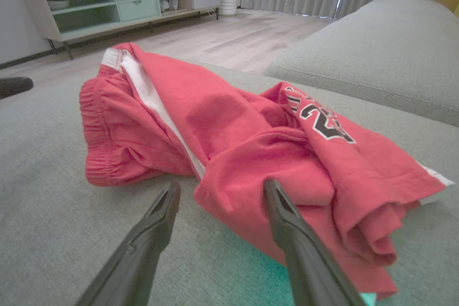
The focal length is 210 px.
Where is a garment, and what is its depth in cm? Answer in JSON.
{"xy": [253, 140], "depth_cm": 11.9}
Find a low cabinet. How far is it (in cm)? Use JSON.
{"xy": [86, 17], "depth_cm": 171.7}
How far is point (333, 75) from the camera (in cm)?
44.4
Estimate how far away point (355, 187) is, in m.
0.095
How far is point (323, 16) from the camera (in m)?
2.887
